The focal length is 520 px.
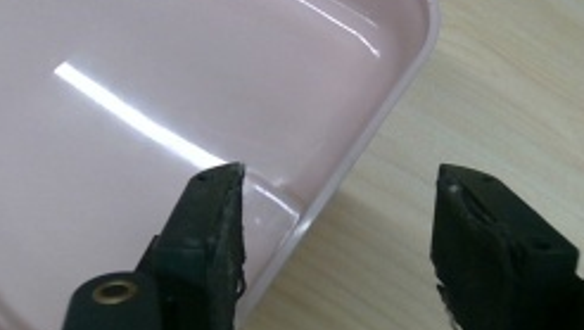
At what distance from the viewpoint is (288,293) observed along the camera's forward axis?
215 mm

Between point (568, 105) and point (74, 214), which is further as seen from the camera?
point (568, 105)

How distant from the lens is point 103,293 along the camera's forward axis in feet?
0.23

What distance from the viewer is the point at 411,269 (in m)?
0.22

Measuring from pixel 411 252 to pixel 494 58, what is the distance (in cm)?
10.2

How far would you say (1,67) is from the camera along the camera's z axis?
232 mm

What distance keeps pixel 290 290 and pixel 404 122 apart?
9.1 cm

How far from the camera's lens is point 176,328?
7.5 centimetres

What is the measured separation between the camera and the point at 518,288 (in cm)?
7.3

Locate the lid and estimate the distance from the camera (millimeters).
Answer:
(29, 67), 232 millimeters

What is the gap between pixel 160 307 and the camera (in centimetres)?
7.4

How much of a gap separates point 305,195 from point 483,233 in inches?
5.47

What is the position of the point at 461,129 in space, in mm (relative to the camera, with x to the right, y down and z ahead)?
(77, -16, 234)

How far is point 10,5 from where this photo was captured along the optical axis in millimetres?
240

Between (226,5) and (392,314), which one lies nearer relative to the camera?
(392,314)

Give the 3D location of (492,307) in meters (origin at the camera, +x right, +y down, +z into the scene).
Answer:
(0.031, 0.022, 0.080)

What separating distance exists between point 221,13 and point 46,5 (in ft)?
0.27

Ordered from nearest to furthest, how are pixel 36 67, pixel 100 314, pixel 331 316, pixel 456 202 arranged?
pixel 100 314
pixel 456 202
pixel 331 316
pixel 36 67
